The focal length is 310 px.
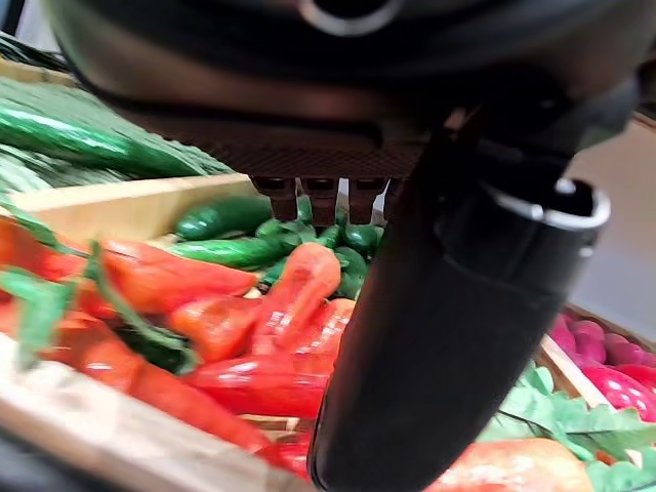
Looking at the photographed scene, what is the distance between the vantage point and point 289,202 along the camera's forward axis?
0.468 feet

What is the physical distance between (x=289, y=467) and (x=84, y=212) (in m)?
0.199

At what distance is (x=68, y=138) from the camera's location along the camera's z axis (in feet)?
0.776

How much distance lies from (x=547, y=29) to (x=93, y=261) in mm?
156

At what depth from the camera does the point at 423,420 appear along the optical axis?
6.1 cm

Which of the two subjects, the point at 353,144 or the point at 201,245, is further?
the point at 201,245

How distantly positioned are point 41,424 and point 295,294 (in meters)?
0.132

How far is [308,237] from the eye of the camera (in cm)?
34.5

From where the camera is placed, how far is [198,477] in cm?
8.1

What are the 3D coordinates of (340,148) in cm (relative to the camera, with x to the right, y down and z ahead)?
(-0.1, -2.3, 6.6)

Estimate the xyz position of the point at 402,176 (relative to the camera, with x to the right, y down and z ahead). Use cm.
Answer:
(1.6, -2.2, 8.5)

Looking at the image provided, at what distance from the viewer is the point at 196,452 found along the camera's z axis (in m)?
0.085

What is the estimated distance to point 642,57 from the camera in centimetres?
4.4

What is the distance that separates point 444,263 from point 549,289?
0.056ft

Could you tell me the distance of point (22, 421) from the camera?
0.075 m

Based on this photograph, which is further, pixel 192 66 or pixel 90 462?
pixel 90 462

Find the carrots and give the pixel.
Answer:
(261, 327)

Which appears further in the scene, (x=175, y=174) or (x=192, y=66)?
(x=175, y=174)
